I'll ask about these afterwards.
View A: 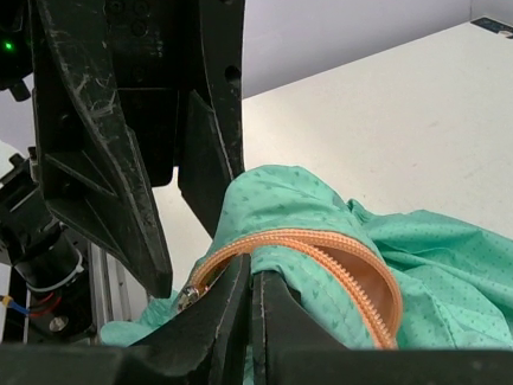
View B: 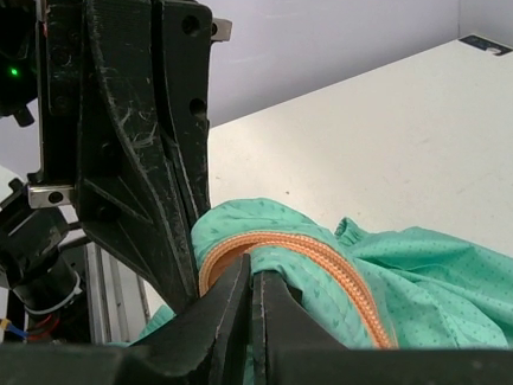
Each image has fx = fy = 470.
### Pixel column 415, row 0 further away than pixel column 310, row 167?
Yes.

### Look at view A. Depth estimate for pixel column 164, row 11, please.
19.6 centimeters.

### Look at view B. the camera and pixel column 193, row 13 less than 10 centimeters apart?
No.

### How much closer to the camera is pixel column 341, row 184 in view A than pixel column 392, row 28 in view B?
29.1 centimeters.

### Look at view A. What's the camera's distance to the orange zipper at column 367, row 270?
15.9 centimeters.

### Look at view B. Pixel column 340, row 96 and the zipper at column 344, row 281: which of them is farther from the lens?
Pixel column 340, row 96.

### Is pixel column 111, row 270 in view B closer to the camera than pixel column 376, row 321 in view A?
No.

